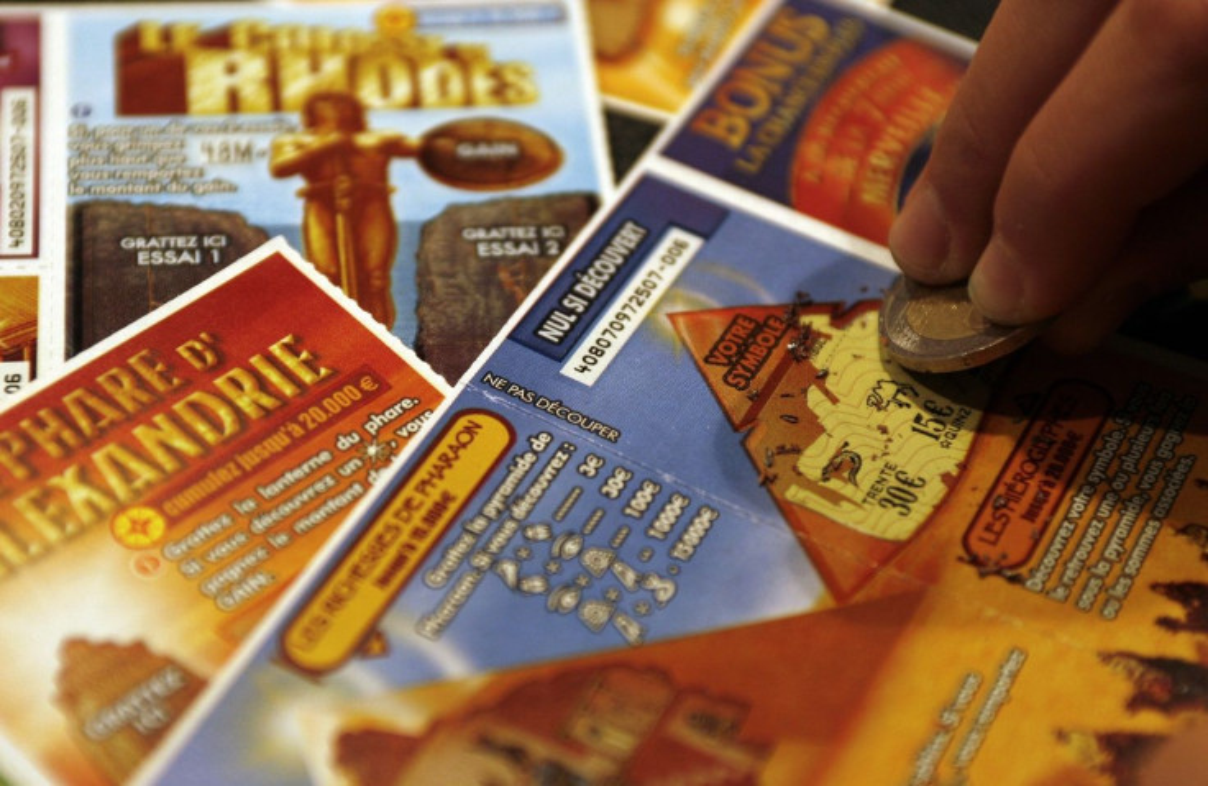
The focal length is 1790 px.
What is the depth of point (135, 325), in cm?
30.7
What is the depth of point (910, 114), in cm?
35.1
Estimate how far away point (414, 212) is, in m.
0.33
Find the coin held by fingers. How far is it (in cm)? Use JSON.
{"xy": [942, 329], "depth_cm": 29.6}
